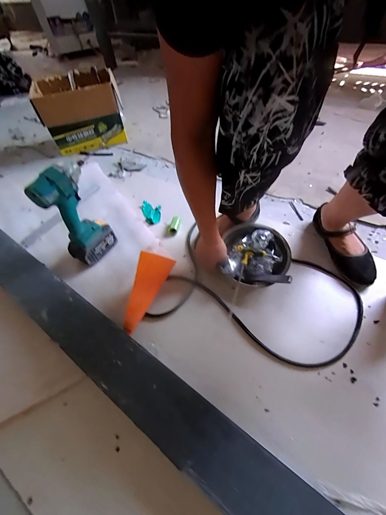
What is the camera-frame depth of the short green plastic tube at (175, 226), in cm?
71.9
